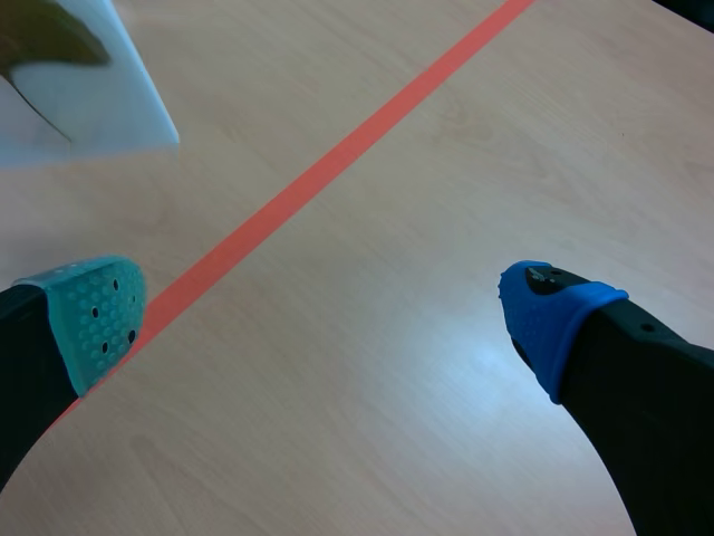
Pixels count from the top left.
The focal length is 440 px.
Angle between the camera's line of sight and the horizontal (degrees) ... 66°
